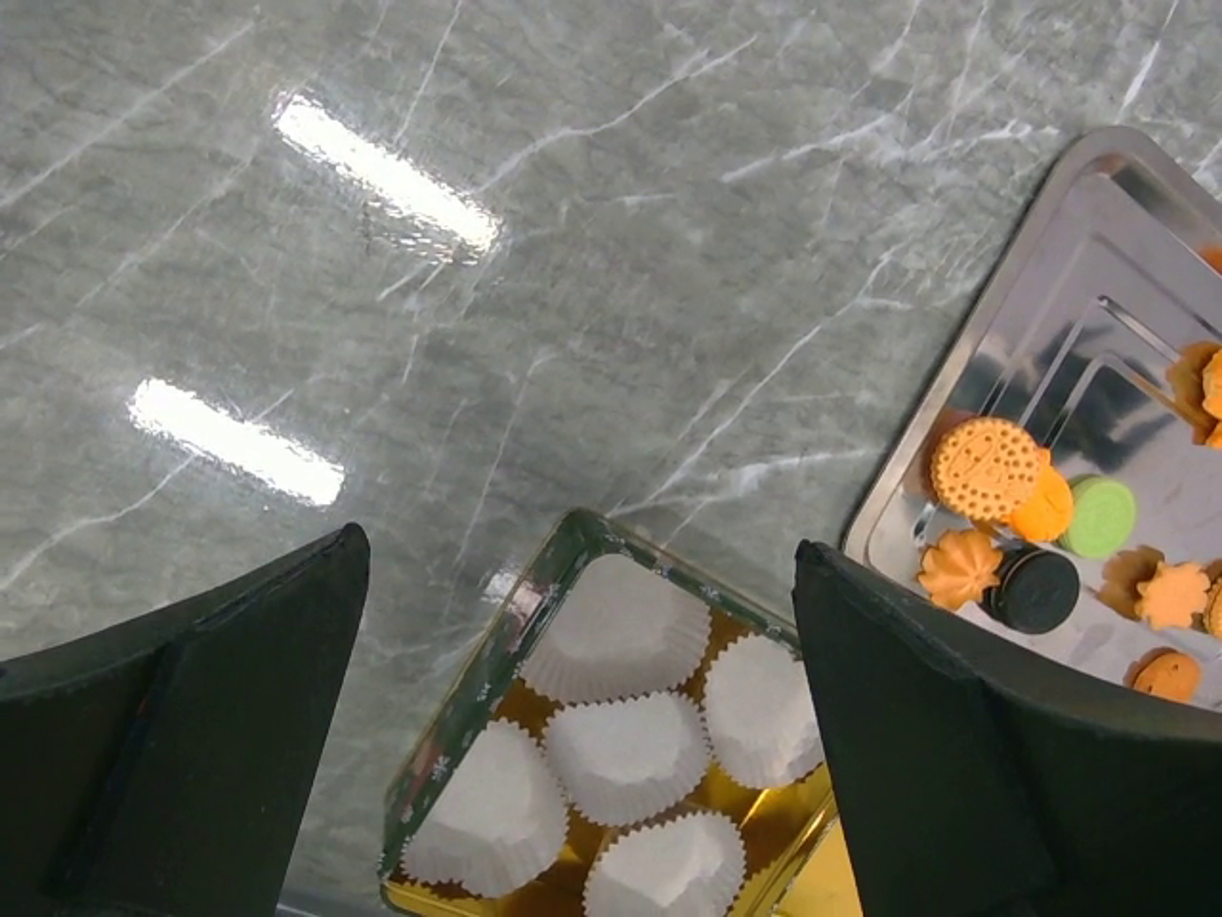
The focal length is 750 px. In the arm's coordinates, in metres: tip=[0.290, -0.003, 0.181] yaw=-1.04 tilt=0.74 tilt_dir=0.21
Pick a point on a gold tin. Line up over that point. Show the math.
Gold tin: pixel (783, 822)
Going straight down, the gripper lands at: (485, 433)
Error right in the image ≈ 0.134 m
Error up in the image ≈ -0.189 m
Image right, in the arm's axes = (cos(yaw), sin(yaw)) = (cos(-1.04), sin(-1.04)) = (0.506, -0.862)
Image up, in the arm's axes = (-sin(yaw), cos(yaw)) = (0.862, 0.506)
Move = error right × image right + error up × image up = 0.134 × (0.506, -0.862) + (-0.189) × (0.862, 0.506) = (-0.095, -0.211) m
Goal = tip + move = (0.290, -0.003) + (-0.095, -0.211) = (0.195, -0.214) m
Distance to move = √((-0.095)² + (-0.211)²) = 0.231 m
Lined up before moving (within 0.02 m)? 0.231 ≥ 0.02, so no
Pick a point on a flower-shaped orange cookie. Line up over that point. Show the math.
Flower-shaped orange cookie: pixel (961, 564)
Going straight down, the gripper lands at: (485, 433)
Error right in the image ≈ 0.231 m
Error up in the image ≈ -0.071 m
Image right, in the arm's axes = (cos(yaw), sin(yaw)) = (cos(-1.04), sin(-1.04)) = (0.506, -0.862)
Image up, in the arm's axes = (-sin(yaw), cos(yaw)) = (0.862, 0.506)
Move = error right × image right + error up × image up = 0.231 × (0.506, -0.862) + (-0.071) × (0.862, 0.506) = (0.056, -0.235) m
Goal = tip + move = (0.290, -0.003) + (0.056, -0.235) = (0.346, -0.238) m
Distance to move = √(0.056² + (-0.235)²) = 0.242 m
Lined up before moving (within 0.02 m)? 0.242 ≥ 0.02, so no
